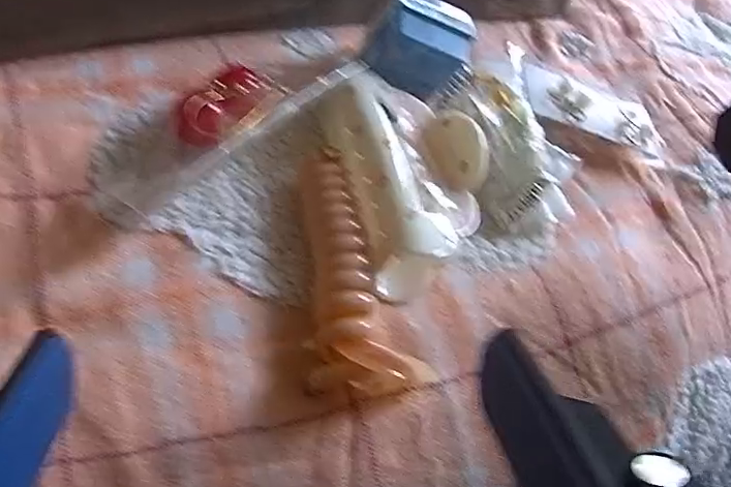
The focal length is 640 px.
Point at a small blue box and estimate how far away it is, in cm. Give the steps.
Location: (419, 46)
Edges: (374, 21), (468, 69)
Size in pixels = √((468 − 374)² + (69 − 21)²) = 106 px
Actual size ≈ 3.7 cm
Depth = focal length × actual size ÷ size in pixels = 640 × 3.7 ÷ 106 = 22.3 cm
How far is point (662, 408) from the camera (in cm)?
18.1
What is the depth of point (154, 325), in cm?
16.6
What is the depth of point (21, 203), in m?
0.18
